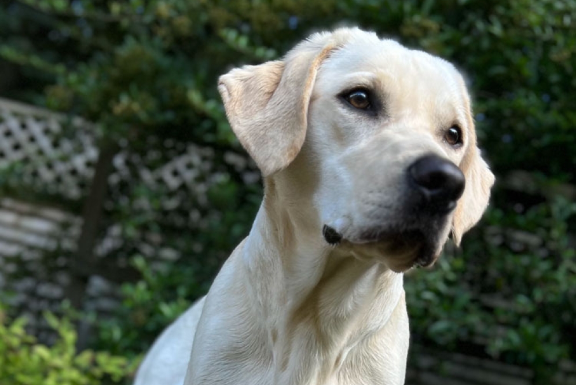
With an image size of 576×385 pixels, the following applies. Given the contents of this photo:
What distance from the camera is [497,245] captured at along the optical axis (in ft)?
14.2

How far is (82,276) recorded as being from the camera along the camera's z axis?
16.6ft

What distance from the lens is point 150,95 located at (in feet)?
15.2

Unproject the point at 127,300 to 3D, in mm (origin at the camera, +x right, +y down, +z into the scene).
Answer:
(-984, 662, 4250)

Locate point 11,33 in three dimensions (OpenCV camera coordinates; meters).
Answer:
(-3.71, -2.14, 9.33)

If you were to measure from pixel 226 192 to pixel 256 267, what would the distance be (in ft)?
7.42

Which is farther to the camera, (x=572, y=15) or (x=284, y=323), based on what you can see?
(x=572, y=15)

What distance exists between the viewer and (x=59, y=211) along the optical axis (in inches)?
213

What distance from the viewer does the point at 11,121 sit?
19.0ft

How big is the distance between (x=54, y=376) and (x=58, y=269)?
1.78m

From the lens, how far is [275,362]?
2.11 metres

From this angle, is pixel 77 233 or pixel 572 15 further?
pixel 77 233

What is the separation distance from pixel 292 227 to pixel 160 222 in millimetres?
2822

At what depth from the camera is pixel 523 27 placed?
158 inches

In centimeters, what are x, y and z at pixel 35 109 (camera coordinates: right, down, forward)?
(-207, -68, 571)

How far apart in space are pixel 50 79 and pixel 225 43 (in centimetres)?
547

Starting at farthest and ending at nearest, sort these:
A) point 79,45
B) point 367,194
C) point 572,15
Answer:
point 79,45 → point 572,15 → point 367,194

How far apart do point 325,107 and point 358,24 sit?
2427mm

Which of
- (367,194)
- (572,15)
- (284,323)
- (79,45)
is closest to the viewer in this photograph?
(367,194)

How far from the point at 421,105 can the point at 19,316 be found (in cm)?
430

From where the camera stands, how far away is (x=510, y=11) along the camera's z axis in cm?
400

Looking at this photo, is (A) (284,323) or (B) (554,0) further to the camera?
(B) (554,0)

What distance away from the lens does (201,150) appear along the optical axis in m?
4.95
